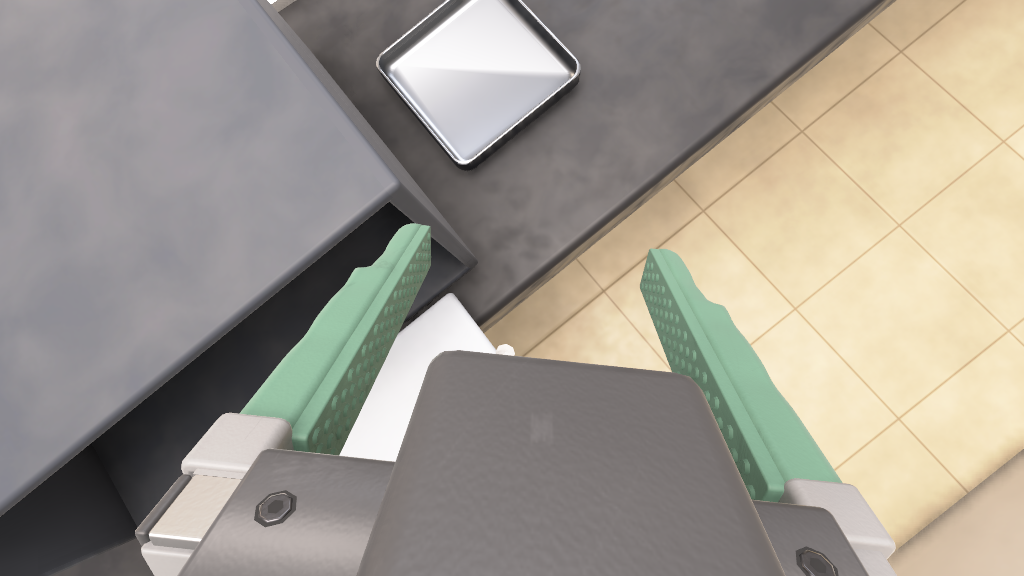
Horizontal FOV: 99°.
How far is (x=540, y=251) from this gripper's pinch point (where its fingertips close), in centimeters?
19.2

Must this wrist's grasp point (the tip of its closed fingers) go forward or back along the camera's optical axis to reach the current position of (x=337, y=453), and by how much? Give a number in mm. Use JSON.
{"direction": "back", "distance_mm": 77}

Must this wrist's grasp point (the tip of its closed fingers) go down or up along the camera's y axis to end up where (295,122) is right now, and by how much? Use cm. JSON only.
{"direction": "up", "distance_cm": 6.1}

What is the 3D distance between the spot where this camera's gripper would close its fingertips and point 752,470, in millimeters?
103

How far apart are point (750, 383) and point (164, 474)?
44.7 centimetres

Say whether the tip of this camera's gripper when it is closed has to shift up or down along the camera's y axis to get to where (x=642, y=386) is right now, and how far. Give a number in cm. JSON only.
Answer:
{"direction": "down", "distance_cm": 2.2}

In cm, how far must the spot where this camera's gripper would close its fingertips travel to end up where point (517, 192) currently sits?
21.1

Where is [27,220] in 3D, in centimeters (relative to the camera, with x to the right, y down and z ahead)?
(-22.4, -3.1, 20.5)

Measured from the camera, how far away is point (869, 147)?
3.590ft

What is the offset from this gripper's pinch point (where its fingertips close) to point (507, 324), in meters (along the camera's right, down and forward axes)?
(-0.021, 0.106, 0.971)

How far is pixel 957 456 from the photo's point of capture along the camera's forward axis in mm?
985

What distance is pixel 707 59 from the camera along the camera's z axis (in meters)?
0.364

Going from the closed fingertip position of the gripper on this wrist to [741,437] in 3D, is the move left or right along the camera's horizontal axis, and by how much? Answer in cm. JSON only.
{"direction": "right", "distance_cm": 3.6}

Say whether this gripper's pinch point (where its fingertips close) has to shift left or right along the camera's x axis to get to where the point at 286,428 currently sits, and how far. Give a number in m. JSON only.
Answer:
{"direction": "left", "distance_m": 0.048}

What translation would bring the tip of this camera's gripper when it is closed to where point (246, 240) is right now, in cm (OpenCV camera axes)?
(-12.4, -0.9, 2.3)

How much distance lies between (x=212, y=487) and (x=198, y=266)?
6.31 inches

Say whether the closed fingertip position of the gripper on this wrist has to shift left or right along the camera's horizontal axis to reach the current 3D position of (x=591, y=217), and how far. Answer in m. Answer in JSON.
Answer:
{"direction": "right", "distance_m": 0.055}

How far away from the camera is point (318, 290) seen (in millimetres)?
368

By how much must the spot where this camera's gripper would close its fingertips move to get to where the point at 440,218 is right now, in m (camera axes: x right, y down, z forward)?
(-0.056, -0.034, 0.121)

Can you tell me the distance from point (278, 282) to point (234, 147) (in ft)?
0.216
